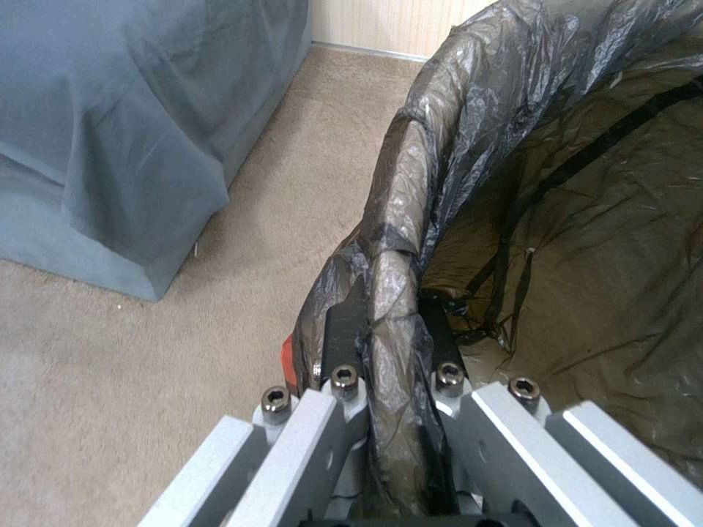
the spot at pixel x=90, y=41 camera depth (centimeters): 38.6
the spot at pixel x=53, y=71 depth estimate (centimeters): 36.9
the spot at pixel x=313, y=260 distance from lens (centimeters): 64.0
the spot at pixel x=395, y=143 z distance from camera (centimeters): 12.5
straight-line distance the spot at pixel x=42, y=133 to the spot at pixel x=395, y=143 (centimeters): 45.0
depth to the spot at pixel x=198, y=238 (centimeters): 66.4
Euclidean distance the spot at pixel x=53, y=71 to the spot at pixel x=446, y=121 (centimeters): 43.6
camera range gap the spot at pixel x=42, y=133 over the spot at pixel x=446, y=121 (centimeters): 26.4
